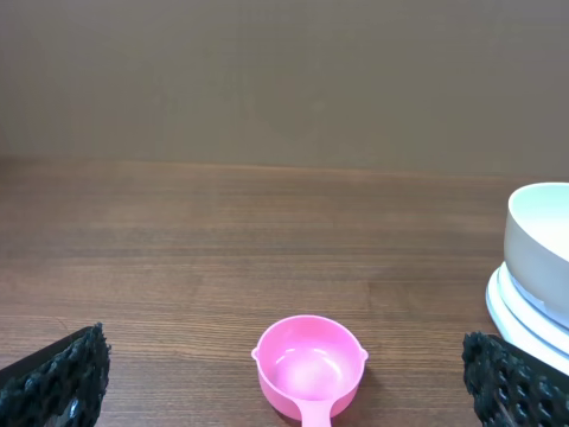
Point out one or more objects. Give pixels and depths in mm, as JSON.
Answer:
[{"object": "scale", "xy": [520, 326], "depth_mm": 300}]

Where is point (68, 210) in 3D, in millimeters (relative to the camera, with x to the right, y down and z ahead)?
(-273, -4, 491)

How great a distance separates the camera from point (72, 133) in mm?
611

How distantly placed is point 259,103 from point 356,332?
0.380 m

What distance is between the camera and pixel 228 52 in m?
0.542

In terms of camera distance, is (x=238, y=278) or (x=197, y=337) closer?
(x=197, y=337)

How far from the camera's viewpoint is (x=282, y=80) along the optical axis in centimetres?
55.9

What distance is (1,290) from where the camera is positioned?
1.184 feet

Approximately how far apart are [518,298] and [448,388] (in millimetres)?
95

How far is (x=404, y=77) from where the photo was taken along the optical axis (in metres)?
0.550

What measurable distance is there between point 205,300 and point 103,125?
0.390 meters

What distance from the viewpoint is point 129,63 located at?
21.81 inches

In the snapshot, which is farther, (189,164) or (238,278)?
(189,164)

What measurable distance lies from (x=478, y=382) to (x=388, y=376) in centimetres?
21.1

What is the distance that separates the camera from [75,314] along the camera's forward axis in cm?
33.5

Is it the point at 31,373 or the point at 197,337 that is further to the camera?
the point at 197,337

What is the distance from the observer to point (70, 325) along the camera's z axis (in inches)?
12.78

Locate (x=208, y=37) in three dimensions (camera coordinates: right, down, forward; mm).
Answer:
(-105, -243, 533)
